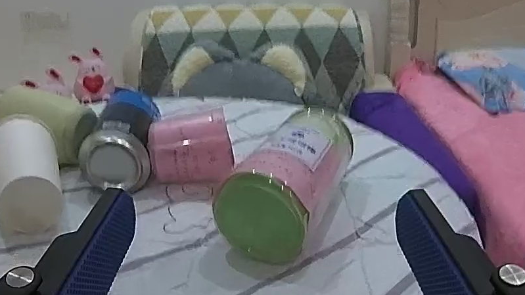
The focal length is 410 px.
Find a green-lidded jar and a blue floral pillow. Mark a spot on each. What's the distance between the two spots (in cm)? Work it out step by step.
Green-lidded jar: at (276, 192), depth ≈ 22.6 cm
Blue floral pillow: at (502, 79), depth ≈ 96.4 cm
Offset in the image plane ≈ 64.6 cm
Depth offset = 96.4 - 22.6 = 73.8 cm
Total distance = sqrt(offset in the image plane^2 + depth offset^2) = sqrt(64.6^2 + 73.8^2) = 98.1 cm
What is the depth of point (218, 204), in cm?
24.3
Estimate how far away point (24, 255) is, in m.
0.229
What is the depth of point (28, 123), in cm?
30.3
